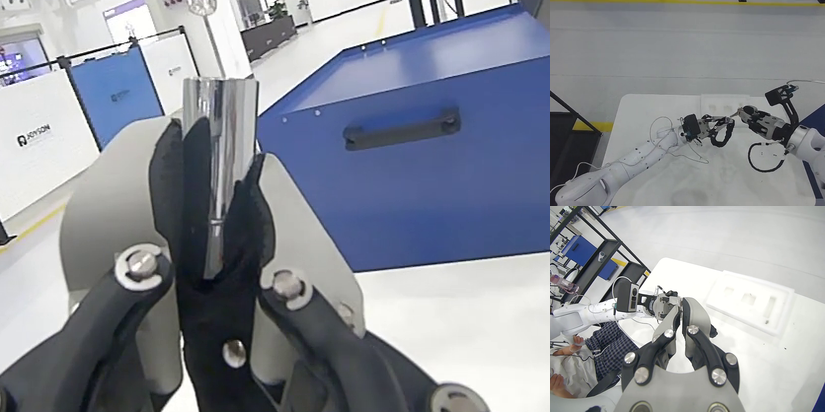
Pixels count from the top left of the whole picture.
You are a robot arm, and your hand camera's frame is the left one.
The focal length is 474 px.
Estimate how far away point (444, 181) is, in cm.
60.0
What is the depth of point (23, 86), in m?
4.09
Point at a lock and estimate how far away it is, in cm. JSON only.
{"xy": [221, 153], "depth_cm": 12.0}
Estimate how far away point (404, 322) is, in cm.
50.9
